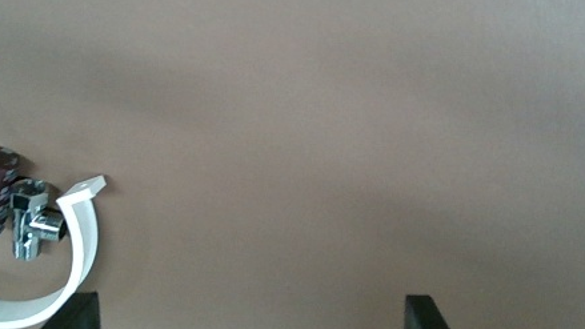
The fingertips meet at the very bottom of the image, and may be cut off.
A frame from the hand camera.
**Question:** Estimate the distance from the camera to the curved white clip near [1, 312]. Reply in plain English.
**Answer:** Looks like 40 cm.

**Question:** The gripper must shift which way to line up with the curved white clip near [1, 312], left or right? Reply in plain English.
**Answer:** Looks like left.

